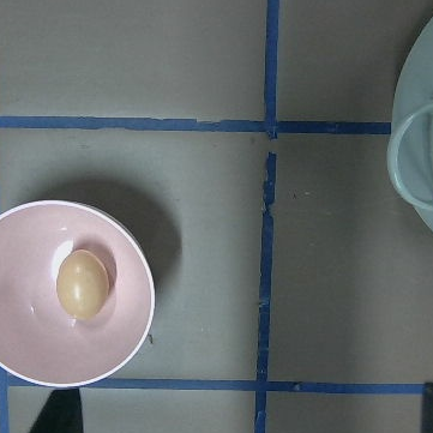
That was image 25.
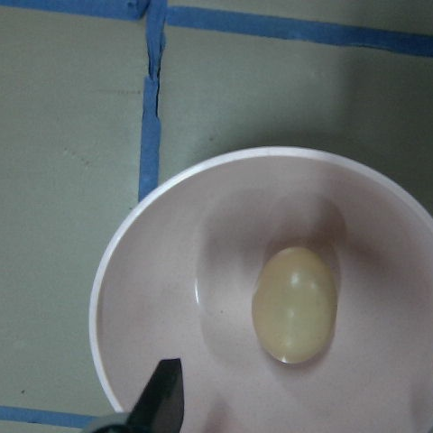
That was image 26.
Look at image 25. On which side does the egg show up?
left
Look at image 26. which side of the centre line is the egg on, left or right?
right
